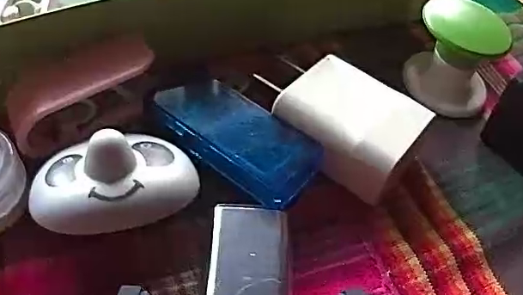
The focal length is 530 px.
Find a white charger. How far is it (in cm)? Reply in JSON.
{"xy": [366, 126], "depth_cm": 14.4}
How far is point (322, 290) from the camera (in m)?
0.134
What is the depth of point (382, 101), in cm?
15.2
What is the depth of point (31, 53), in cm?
15.1
